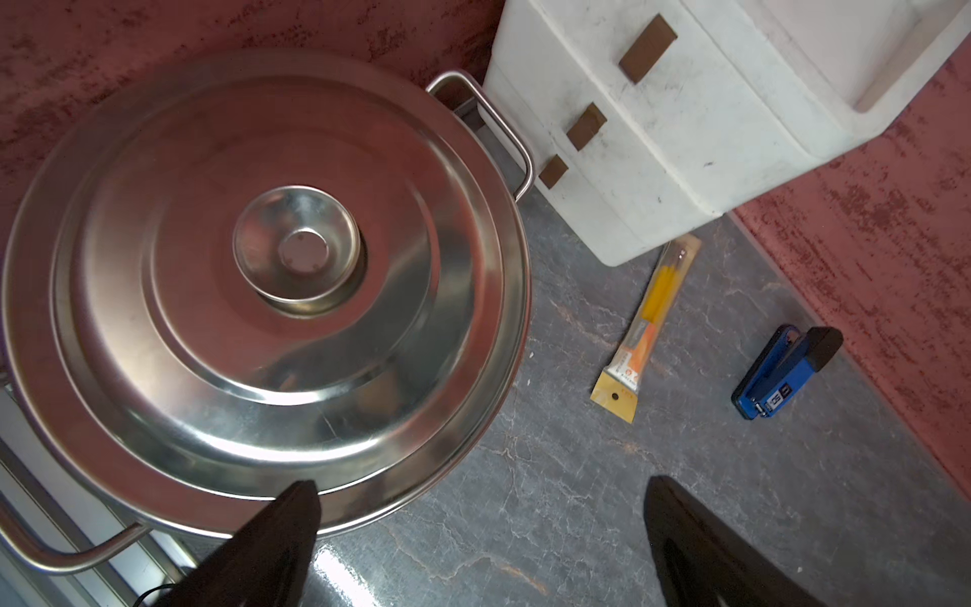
### What forward distance along the approach axis separates the fingertips from the narrow orange-yellow packet?
A) 139 millimeters B) 253 millimeters
B

### How far apart sideways are the gripper tips and the narrow orange-yellow packet, and in what direction?
A) left by 160 millimeters B) right by 160 millimeters
B

